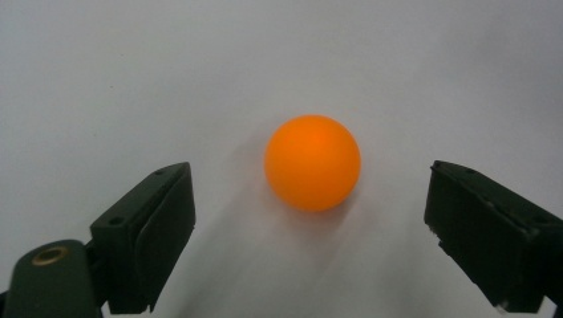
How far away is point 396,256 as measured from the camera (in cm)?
12.7

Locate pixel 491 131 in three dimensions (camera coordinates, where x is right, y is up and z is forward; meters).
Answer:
(0.125, 0.016, 0.170)

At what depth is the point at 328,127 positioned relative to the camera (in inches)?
4.34

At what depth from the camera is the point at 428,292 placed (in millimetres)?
121

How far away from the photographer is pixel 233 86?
166 mm

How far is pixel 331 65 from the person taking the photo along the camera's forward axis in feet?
0.60

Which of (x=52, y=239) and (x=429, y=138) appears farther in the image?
(x=429, y=138)

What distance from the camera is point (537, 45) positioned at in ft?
0.72

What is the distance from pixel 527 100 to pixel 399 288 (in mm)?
160

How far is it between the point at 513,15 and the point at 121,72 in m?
0.30

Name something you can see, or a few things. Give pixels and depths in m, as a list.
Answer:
- ball [312,162]: 0.105 m

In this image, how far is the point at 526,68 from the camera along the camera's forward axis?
8.03 inches

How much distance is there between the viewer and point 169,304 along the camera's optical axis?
108mm

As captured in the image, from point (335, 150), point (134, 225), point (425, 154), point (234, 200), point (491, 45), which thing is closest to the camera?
point (134, 225)

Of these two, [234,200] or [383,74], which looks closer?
[234,200]

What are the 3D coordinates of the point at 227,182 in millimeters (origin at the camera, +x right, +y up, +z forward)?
(-25, -11, 136)

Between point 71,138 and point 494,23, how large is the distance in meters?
0.30

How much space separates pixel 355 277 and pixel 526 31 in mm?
247
